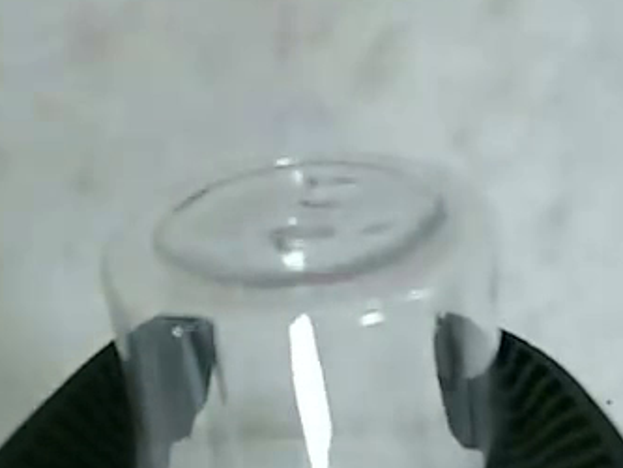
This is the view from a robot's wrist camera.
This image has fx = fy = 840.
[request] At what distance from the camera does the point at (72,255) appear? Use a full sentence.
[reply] Along the camera's viewing axis, the point at (72,255) is 20.9 cm out.
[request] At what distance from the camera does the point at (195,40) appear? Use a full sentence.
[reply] Along the camera's viewing axis, the point at (195,40) is 18.5 cm out.
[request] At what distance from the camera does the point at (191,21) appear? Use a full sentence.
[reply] Along the camera's viewing axis, the point at (191,21) is 18.3 cm out.
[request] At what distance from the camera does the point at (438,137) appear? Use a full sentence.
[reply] Along the camera's viewing axis, the point at (438,137) is 19.2 cm out.
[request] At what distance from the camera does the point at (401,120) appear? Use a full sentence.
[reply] Along the camera's viewing axis, the point at (401,120) is 19.1 cm out.
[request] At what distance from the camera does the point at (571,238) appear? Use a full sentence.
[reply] Along the camera's viewing axis, the point at (571,238) is 20.2 cm out.
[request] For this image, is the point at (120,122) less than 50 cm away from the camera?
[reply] Yes
